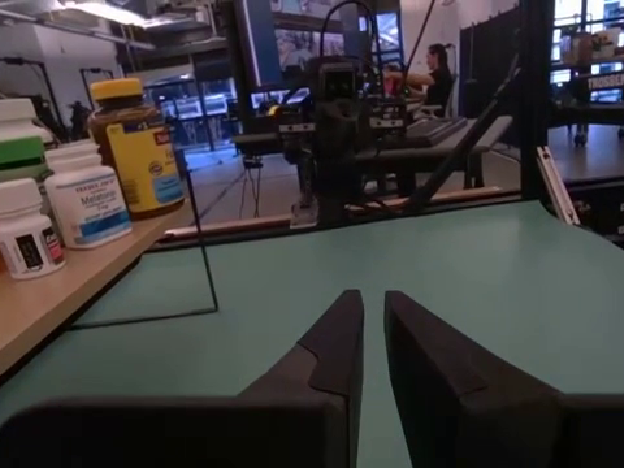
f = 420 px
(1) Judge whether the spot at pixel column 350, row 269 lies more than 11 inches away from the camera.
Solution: yes
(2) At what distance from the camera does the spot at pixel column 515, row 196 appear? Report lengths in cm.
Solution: 75.8 centimetres
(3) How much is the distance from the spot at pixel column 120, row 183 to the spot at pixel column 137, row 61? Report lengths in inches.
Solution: 203.0 inches
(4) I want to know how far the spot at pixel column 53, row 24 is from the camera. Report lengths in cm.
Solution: 452.1 centimetres
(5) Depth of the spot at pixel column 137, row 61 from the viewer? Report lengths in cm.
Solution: 487.1 centimetres
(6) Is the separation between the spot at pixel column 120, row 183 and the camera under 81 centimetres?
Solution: yes
